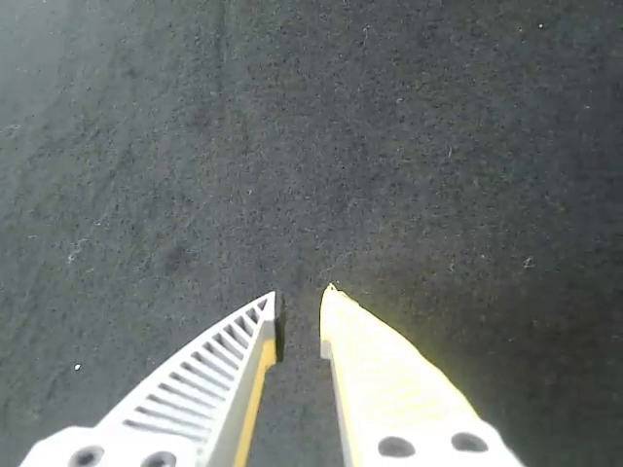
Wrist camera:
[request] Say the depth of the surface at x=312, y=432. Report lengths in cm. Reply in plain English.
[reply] The z-distance from the camera to the surface at x=312, y=432 is 15.1 cm.
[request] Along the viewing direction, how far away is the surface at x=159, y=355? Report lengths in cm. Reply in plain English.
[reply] Measured from the camera, the surface at x=159, y=355 is 17.7 cm away.
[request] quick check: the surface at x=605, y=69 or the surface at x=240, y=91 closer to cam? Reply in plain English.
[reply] The nearer to the camera, of the surface at x=605, y=69 and the surface at x=240, y=91, is the surface at x=605, y=69.
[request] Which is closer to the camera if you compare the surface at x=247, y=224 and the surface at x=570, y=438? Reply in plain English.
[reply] Of the surface at x=247, y=224 and the surface at x=570, y=438, the camera is closer to the surface at x=570, y=438.
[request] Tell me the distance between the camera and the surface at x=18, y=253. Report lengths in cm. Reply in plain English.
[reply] The z-distance from the camera to the surface at x=18, y=253 is 21.5 cm.
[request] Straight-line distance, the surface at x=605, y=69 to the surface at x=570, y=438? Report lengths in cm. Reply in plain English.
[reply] Taking depth into account, the surface at x=605, y=69 and the surface at x=570, y=438 are 12.6 cm apart.
